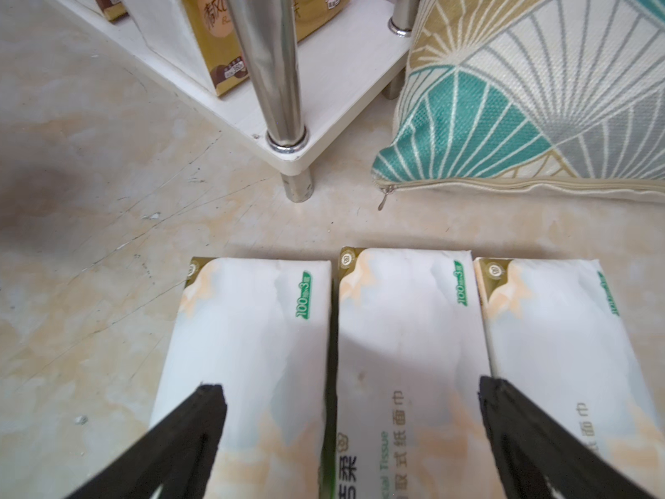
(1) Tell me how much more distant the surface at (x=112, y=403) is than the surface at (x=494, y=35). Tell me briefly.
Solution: Something like 6.4 cm.
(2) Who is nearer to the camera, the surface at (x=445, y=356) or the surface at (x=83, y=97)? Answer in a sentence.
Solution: The surface at (x=445, y=356) is in front.
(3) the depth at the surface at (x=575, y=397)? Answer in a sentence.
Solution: I'd estimate 14.2 cm.
